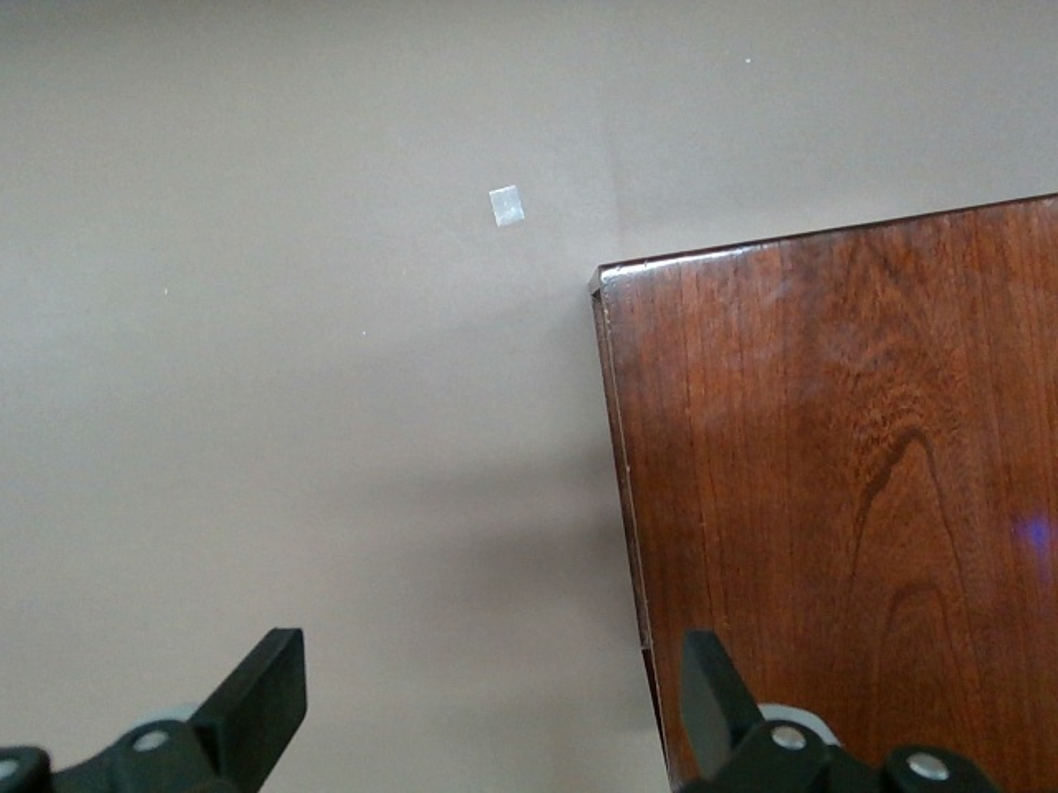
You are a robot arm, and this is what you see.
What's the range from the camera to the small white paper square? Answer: Roughly 54.3 cm.
